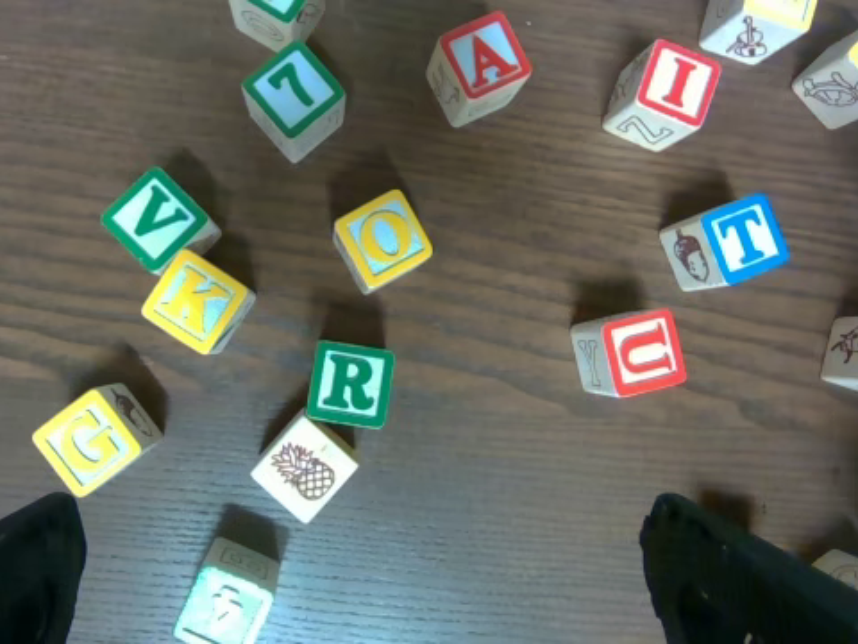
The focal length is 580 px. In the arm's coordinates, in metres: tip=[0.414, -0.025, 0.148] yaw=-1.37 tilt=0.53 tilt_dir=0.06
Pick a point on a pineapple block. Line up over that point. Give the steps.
Pineapple block: at (308, 464)
Spot straight below the gripper: (329, 434)
Error right in the image ~ -0.008 m
Error up in the image ~ -0.012 m
Image right, in the arm's axes = (cos(yaw), sin(yaw)) = (cos(-1.37), sin(-1.37)) = (0.199, -0.980)
Image up, in the arm's axes = (-sin(yaw), cos(yaw)) = (0.980, 0.199)
Move = error right * image right + error up * image up = -0.008 * (0.199, -0.980) + (-0.012) * (0.980, 0.199) = (-0.013, 0.005) m
Goal = tip + move = (0.414, -0.025) + (-0.013, 0.005) = (0.401, -0.020) m
Length of the move = sqrt((-0.013)**2 + 0.005**2) = 0.014 m
Lined up before moving (within 0.02 m)? 0.014 < 0.02, so yes
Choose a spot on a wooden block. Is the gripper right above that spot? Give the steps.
Wooden block: at (93, 439)
Spot straight below the gripper: (329, 434)
Error right in the image ~ -0.087 m
Error up in the image ~ -0.003 m
Image right, in the arm's axes = (cos(yaw), sin(yaw)) = (cos(-1.37), sin(-1.37)) = (0.199, -0.980)
Image up, in the arm's axes = (-sin(yaw), cos(yaw)) = (0.980, 0.199)
Move = error right * image right + error up * image up = -0.087 * (0.199, -0.980) + (-0.003) * (0.980, 0.199) = (-0.020, 0.085) m
Goal = tip + move = (0.414, -0.025) + (-0.020, 0.085) = (0.394, 0.060) m
Length of the move = sqrt((-0.020)**2 + 0.085**2) = 0.087 m
Lined up (within 0.02 m)? 0.087 >= 0.02, so no
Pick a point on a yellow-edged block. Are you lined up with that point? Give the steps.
Yellow-edged block: at (197, 305)
Spot straight below the gripper: (329, 434)
Error right in the image ~ -0.050 m
Error up in the image ~ 0.048 m
Image right, in the arm's axes = (cos(yaw), sin(yaw)) = (cos(-1.37), sin(-1.37)) = (0.199, -0.980)
Image up, in the arm's axes = (-sin(yaw), cos(yaw)) = (0.980, 0.199)
Move = error right * image right + error up * image up = -0.050 * (0.199, -0.980) + 0.048 * (0.980, 0.199) = (0.037, 0.059) m
Goal = tip + move = (0.414, -0.025) + (0.037, 0.059) = (0.451, 0.034) m
Length of the move = sqrt(0.037**2 + 0.059**2) = 0.070 m
Lined up (within 0.02 m)? 0.070 >= 0.02, so no
